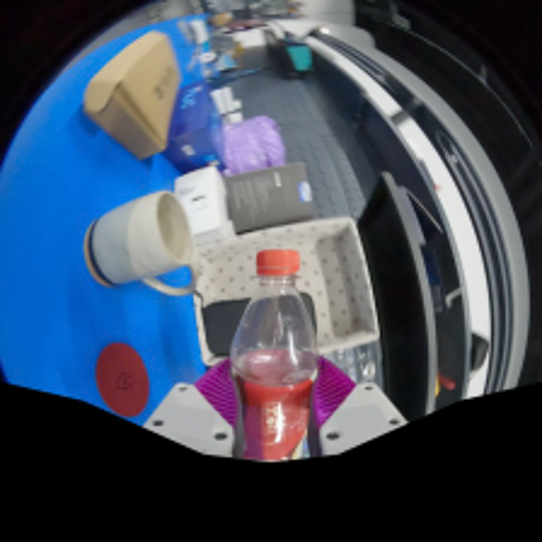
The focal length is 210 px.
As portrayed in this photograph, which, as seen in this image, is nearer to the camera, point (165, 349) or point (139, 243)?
point (139, 243)

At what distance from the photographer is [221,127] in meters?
0.436

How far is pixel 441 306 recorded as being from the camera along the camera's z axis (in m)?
0.435

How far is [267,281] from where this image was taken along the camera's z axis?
112 mm

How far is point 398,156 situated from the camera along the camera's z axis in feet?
1.835

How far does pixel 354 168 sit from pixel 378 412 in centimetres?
82.6

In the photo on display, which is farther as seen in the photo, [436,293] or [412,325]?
[436,293]

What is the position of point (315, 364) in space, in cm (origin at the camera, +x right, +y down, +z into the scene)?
(2.4, 5.1, 10.5)

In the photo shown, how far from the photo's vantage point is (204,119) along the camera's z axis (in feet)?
0.977

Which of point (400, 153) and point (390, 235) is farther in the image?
point (400, 153)

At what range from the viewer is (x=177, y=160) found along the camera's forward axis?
369 millimetres

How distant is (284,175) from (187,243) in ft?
1.071

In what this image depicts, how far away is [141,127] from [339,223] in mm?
391

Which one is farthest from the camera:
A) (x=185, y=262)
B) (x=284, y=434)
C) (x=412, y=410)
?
(x=412, y=410)

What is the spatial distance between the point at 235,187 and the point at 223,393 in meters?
0.447

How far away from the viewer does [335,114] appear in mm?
777

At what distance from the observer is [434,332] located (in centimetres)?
29.8

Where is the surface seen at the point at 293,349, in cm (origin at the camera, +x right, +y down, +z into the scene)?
(1.1, 4.0, 9.9)

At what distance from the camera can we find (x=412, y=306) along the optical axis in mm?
364

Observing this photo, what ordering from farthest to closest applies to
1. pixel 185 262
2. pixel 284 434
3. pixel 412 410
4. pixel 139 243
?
pixel 412 410 > pixel 185 262 > pixel 139 243 > pixel 284 434

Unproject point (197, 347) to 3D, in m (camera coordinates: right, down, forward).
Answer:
(-0.145, 0.149, 0.371)

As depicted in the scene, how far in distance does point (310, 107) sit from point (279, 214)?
771 millimetres

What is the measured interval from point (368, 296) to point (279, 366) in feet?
1.079
